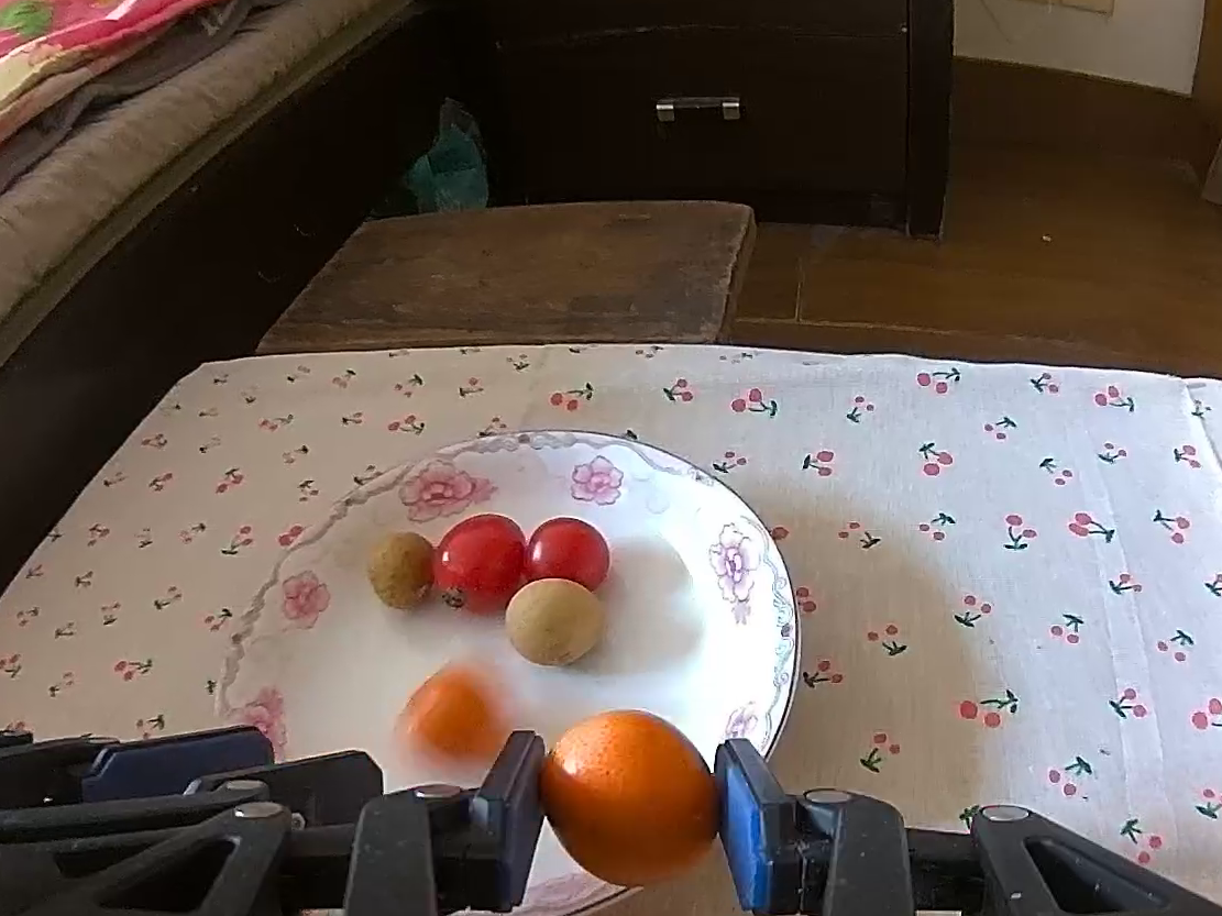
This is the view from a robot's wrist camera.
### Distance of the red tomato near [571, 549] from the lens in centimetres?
About 27.0 cm from the camera.

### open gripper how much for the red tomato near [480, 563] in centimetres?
Around 3.1 cm, I'd say.

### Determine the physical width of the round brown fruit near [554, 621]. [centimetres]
3.1 cm, roughly.

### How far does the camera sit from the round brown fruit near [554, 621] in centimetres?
About 25.4 cm.

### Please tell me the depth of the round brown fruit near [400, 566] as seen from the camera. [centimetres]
It's roughly 27.9 cm from the lens.

